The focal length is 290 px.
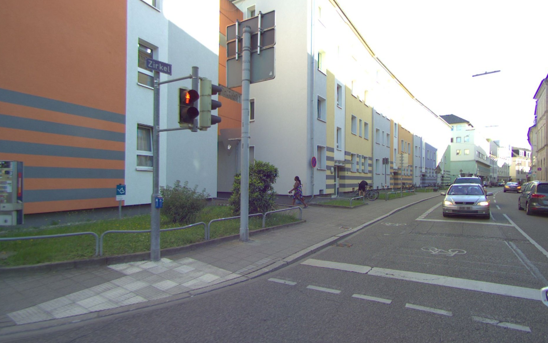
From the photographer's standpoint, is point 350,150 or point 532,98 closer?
point 350,150

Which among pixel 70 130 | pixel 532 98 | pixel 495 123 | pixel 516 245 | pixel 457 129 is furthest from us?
pixel 457 129

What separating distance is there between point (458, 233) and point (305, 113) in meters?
9.35

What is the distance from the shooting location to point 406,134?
37.0 m

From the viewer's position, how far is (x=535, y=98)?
1711 inches

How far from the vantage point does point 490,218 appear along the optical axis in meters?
11.1

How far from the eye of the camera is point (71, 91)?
8023 millimetres

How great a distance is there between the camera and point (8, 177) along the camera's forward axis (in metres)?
4.67

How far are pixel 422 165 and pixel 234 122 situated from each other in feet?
121

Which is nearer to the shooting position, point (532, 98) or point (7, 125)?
point (7, 125)

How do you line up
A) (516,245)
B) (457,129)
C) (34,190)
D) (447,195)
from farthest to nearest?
(457,129)
(447,195)
(34,190)
(516,245)

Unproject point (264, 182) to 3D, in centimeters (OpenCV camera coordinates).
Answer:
(-31, 36, 944)

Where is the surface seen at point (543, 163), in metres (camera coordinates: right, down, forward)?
(34.50, -1.02, 36.82)

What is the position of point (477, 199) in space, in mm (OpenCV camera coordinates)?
(8284, 1103, 11696)

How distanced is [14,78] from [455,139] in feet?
274

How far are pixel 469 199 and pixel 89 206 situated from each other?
45.2 ft

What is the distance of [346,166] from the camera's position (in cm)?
2075

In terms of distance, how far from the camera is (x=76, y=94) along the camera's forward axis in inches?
320

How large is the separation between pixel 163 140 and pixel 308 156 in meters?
7.80

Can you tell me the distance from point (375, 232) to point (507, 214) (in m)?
7.73

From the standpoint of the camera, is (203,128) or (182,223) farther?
(182,223)

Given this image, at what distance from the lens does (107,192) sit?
29.2ft

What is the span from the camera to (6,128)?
679 cm
